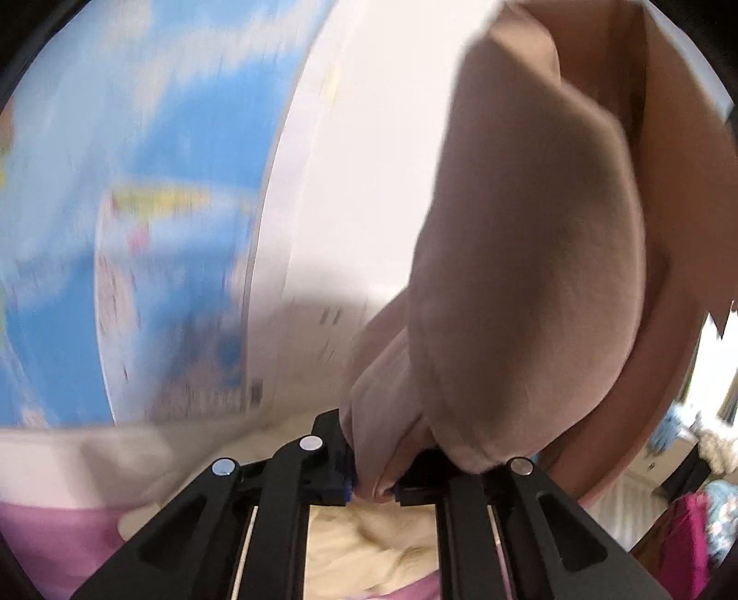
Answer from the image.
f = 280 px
- Is the point located at (369, 545) nearer to the point the photo was taken from than the spot at pixel (231, 157)?
= No.
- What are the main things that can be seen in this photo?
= A black gripper, a pinkish-brown cloth, a blue map on a white wall, cream fabric below, and a blurry pile of colourful items at the right.
- Looking at this photo, what's the depth of the spot at pixel (310, 323)? Measure in centimeters. Roughly is fine.
= 27
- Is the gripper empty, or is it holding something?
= It is holding a piece of fabric between its jaws.
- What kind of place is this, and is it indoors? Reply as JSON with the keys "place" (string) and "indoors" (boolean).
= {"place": "room", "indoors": true}
- Would you say the spot at pixel (244, 493) sits under 10 cm away from the camera?
= Yes.
